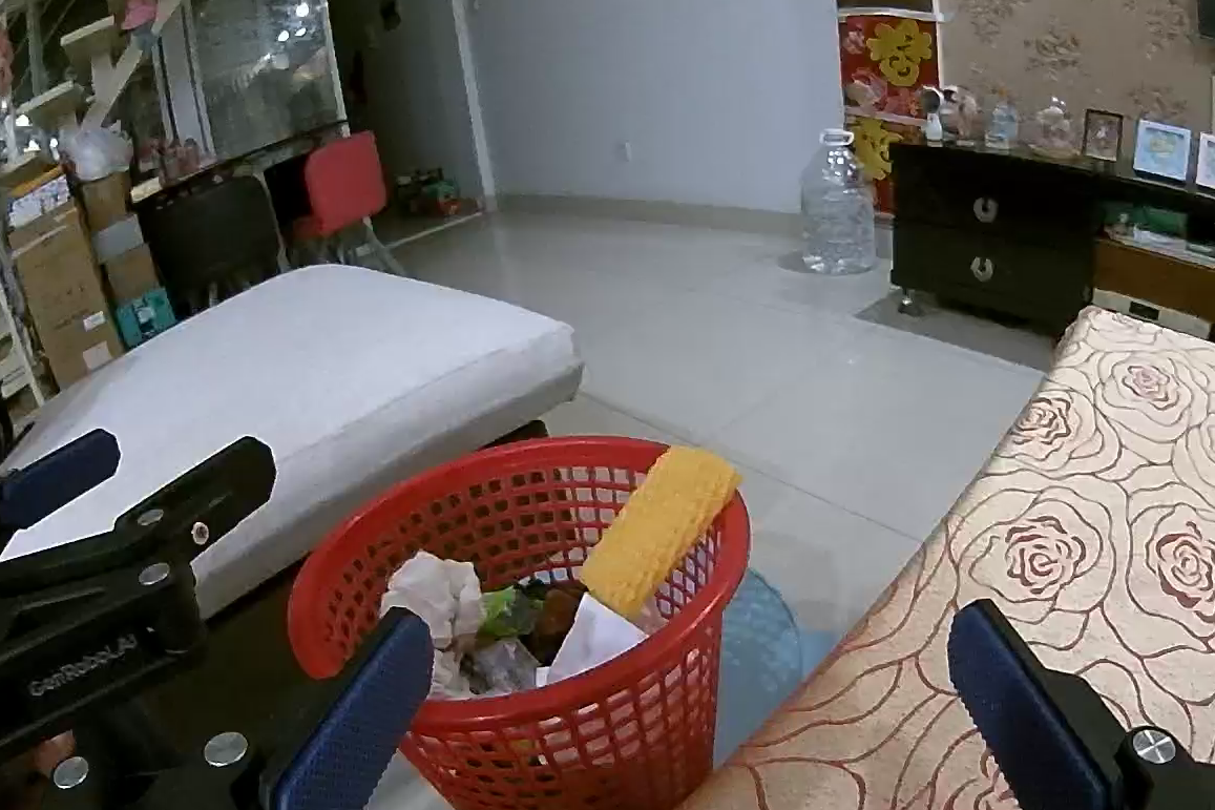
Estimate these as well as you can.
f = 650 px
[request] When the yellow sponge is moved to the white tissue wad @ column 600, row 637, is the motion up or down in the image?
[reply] Down.
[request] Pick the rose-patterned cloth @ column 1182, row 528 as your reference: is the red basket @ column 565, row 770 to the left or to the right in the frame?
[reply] Left.
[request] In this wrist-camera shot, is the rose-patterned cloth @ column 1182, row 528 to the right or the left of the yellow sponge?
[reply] Right.
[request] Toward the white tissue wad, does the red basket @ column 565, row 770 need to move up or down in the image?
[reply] Up.
